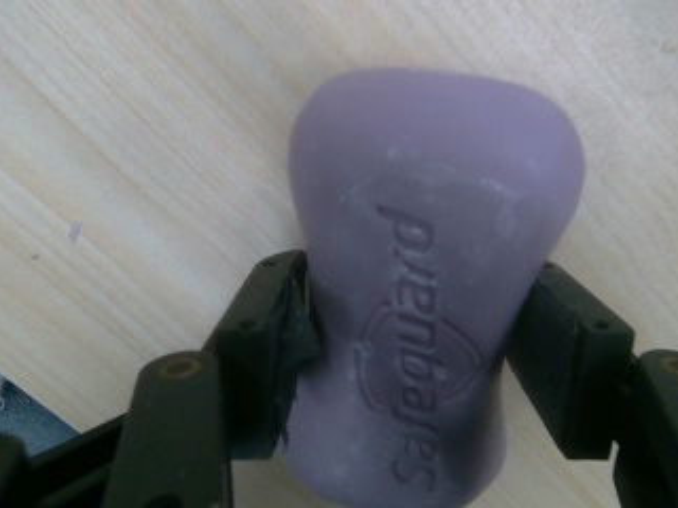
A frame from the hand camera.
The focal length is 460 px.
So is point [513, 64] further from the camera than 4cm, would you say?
Yes.

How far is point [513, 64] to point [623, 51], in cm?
2.1

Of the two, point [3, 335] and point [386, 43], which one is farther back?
point [3, 335]

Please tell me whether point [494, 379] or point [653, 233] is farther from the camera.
point [653, 233]

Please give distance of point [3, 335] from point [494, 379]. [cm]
13.0

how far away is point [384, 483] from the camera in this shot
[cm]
7.9

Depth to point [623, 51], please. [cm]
8.8

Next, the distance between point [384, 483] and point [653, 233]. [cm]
8.0

